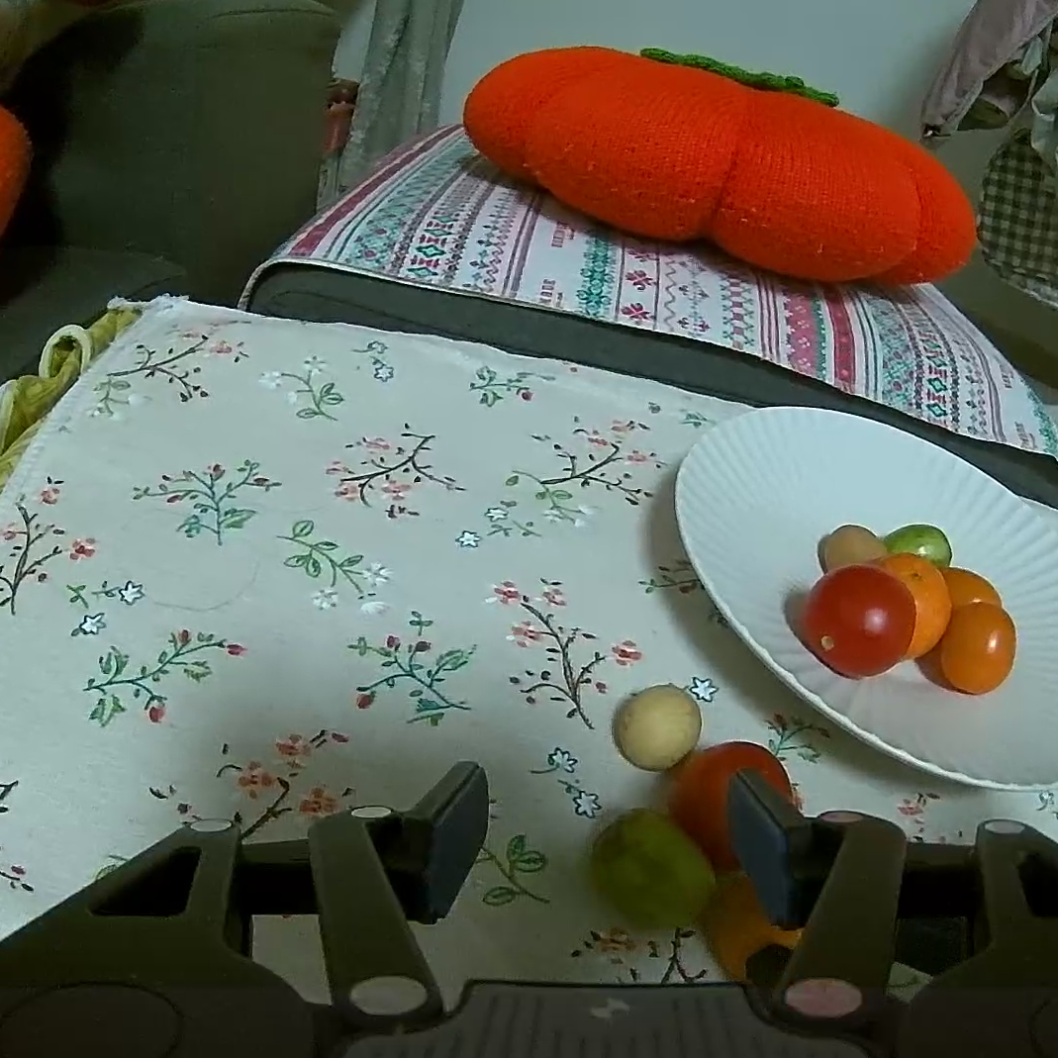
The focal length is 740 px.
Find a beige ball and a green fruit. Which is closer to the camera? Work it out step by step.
Beige ball: at (657, 724), depth: about 21.8 cm
Green fruit: at (652, 866), depth: about 18.1 cm
Depths: 18.1 < 21.8
Closer: green fruit
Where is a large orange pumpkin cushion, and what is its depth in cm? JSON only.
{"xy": [720, 168], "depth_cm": 34.8}
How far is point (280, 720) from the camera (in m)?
0.204
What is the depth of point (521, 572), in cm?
26.9
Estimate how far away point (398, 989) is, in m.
0.062
